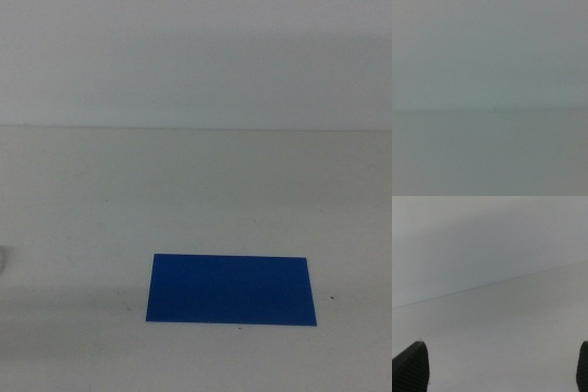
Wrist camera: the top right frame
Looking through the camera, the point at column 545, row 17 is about 614 millimetres away.
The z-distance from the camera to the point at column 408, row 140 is 591 millimetres.
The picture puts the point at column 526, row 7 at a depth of 608 millimetres.
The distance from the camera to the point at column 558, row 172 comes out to 501 millimetres.
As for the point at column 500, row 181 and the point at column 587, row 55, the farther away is the point at column 587, row 55.
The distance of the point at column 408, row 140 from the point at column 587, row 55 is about 298 millimetres.
